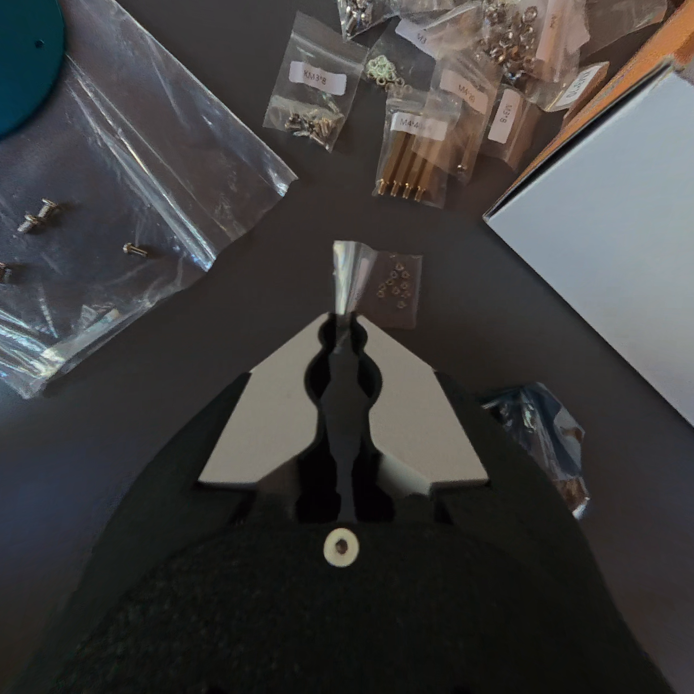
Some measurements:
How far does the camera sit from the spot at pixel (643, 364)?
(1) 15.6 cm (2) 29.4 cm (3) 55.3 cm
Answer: (1)
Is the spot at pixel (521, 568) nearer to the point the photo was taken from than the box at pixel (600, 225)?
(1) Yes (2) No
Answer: (1)
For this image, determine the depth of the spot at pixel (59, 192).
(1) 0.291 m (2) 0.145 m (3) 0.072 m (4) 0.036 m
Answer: (2)
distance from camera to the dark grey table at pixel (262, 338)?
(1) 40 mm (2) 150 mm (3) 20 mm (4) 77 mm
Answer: (2)
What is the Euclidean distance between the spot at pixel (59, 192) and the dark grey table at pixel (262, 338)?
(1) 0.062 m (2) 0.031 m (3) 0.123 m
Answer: (3)
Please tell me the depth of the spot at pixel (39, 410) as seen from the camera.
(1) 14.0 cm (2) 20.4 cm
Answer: (1)
